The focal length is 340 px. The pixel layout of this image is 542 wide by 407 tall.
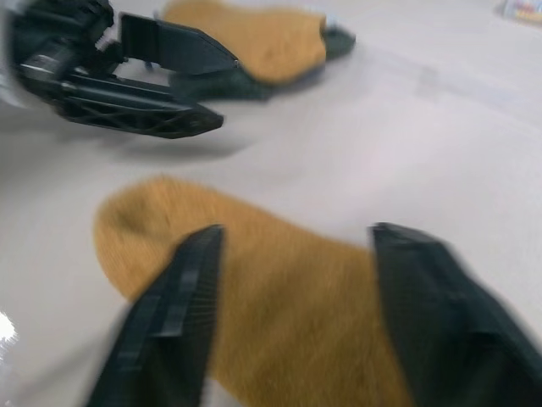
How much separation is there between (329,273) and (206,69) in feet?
0.546

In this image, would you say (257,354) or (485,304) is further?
(257,354)

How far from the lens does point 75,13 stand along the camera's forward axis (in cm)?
16.7

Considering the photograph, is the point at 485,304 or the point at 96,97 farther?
the point at 96,97

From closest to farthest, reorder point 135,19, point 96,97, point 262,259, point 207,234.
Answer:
1. point 207,234
2. point 262,259
3. point 96,97
4. point 135,19

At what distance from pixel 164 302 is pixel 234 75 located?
0.208 meters

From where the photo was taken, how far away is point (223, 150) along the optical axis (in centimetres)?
21.1

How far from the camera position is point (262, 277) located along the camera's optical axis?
0.114 meters

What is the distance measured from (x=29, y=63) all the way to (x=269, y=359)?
167 millimetres

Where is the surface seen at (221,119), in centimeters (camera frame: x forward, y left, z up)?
(17.8, 2.4, 4.5)

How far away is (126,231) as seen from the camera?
12.1 centimetres

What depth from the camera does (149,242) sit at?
0.388 feet

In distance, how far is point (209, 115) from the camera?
0.172m

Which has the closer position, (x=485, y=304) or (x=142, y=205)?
(x=485, y=304)

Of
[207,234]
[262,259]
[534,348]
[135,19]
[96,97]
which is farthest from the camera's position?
[135,19]

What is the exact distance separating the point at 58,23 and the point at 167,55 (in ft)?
0.223

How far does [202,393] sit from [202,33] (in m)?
0.206

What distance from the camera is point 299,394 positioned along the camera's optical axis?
0.087 m

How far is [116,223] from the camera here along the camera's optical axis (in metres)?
0.124

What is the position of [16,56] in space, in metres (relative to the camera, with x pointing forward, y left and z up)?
(0.154, 0.117, 0.069)

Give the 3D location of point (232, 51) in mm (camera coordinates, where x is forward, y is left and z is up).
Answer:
(246, 25, 113)

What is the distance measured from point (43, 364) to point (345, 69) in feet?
0.923

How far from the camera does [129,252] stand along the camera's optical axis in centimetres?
11.4
